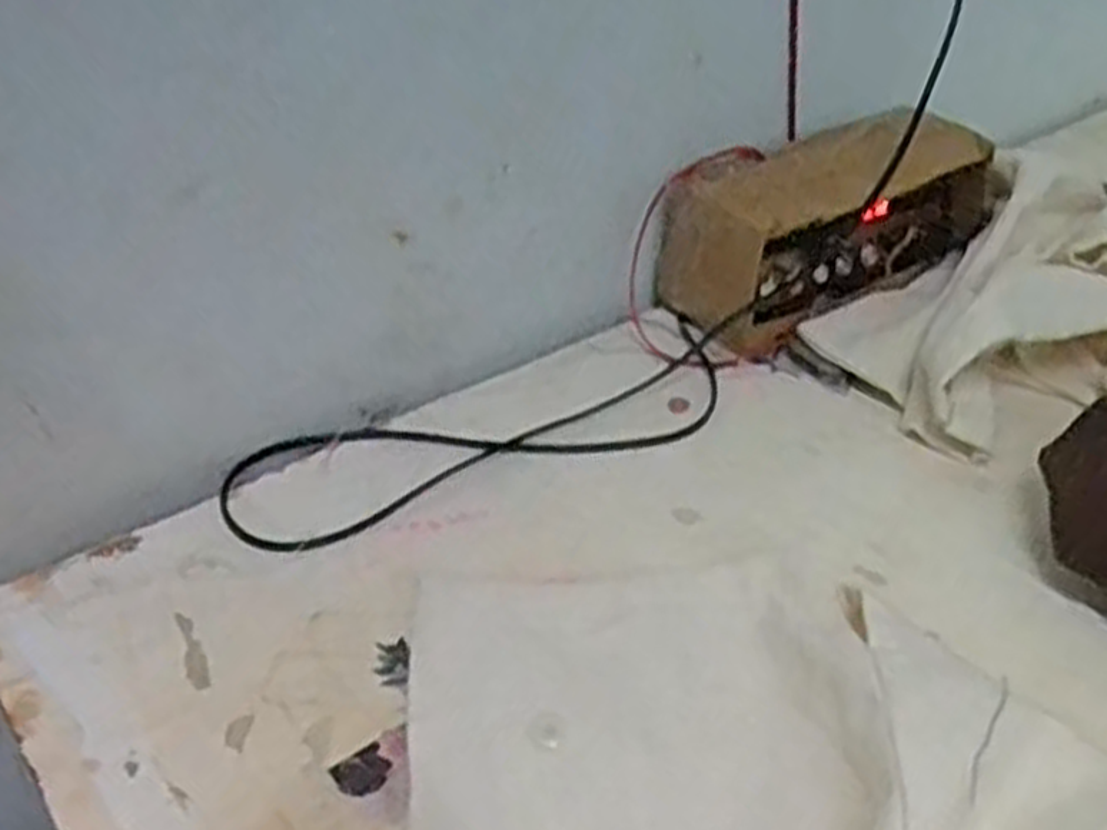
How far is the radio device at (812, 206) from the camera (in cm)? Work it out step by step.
Endpoints: (656, 299), (975, 131)
Physical span ≈ 20.1 cm
Apparent span = √((975 − 656)² + (299 − 131)²) = 361 px
Focal length ≈ 1150 px
Depth = focal length × physical span / apparent span = 1150 × 20.1 / 361 = 64.0 cm
